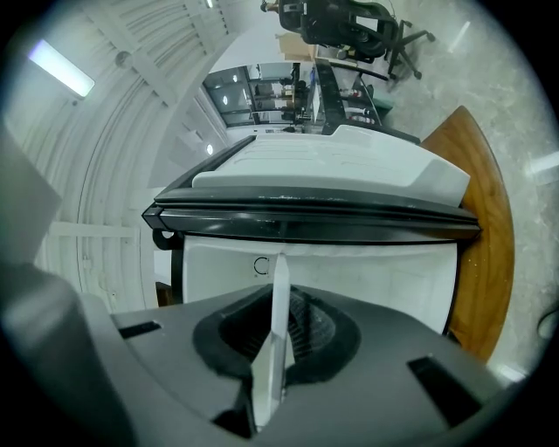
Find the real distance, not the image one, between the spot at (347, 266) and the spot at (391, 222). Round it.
28cm.
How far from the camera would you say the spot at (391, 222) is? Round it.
10cm.
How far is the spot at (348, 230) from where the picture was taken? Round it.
10cm.
